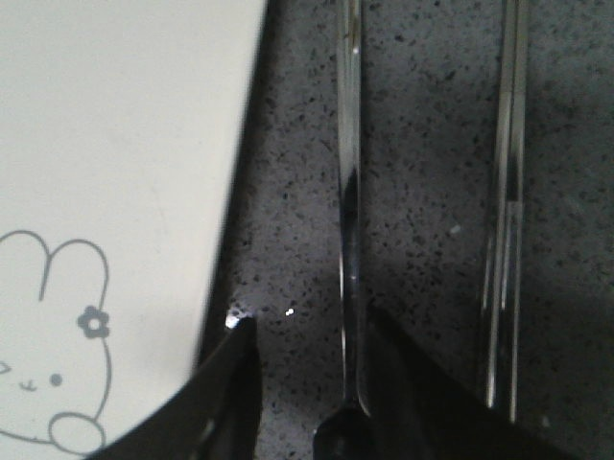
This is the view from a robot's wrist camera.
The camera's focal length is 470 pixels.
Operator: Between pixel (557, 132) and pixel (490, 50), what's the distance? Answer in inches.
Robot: Roughly 1.4 in.
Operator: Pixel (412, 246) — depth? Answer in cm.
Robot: Roughly 15.8 cm.
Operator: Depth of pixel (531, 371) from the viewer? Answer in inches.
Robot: Roughly 6.0 in.
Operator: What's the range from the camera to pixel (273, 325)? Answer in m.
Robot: Roughly 0.160 m.
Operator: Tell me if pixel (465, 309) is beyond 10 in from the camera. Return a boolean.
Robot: False
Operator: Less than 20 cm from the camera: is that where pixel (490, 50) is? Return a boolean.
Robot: True
